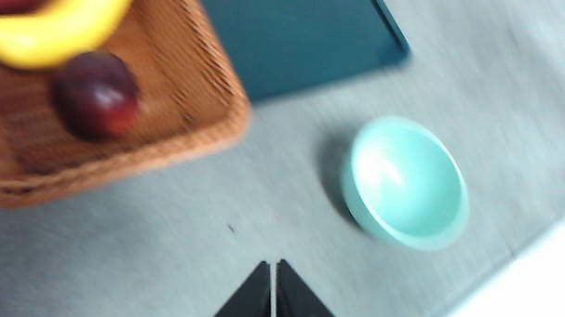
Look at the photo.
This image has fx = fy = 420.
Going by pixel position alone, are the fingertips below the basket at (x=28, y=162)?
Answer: Yes.
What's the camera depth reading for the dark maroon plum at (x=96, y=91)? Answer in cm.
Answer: 28.2 cm.
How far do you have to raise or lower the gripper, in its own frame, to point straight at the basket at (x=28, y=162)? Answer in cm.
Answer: Down: 2.9 cm.
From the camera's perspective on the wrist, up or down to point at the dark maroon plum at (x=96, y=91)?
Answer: Up.
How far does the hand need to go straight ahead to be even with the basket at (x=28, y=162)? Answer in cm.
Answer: 18.3 cm.
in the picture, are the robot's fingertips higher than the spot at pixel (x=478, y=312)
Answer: Yes.
